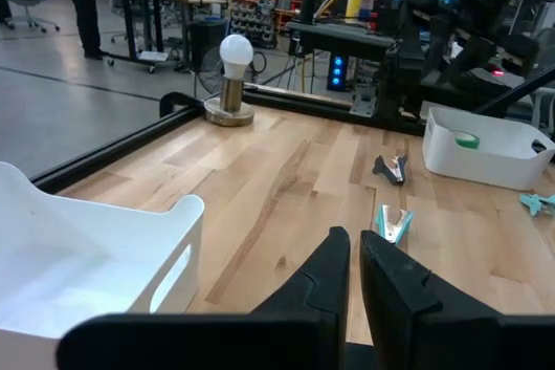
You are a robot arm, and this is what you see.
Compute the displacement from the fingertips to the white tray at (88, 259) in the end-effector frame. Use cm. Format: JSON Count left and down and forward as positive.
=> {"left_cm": 23.3, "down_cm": 12.0, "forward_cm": 17.7}
